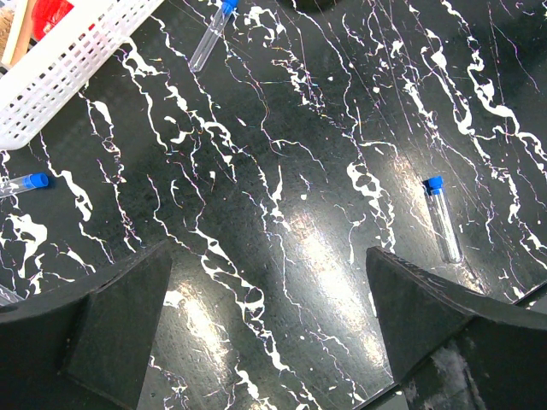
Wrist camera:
Would moving the gripper left take it away from the white basket seen at (x=48, y=61)? Answer in JSON. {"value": false}
Picture the gripper moving 6.8 cm forward the way it points: would its fingertips end up past the white basket seen at (x=48, y=61)? Answer in JSON. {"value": false}
Which horizontal direction in the frame should the gripper slide to get away from the blue cap seen at (x=35, y=179)? Answer in JSON. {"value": "right"}
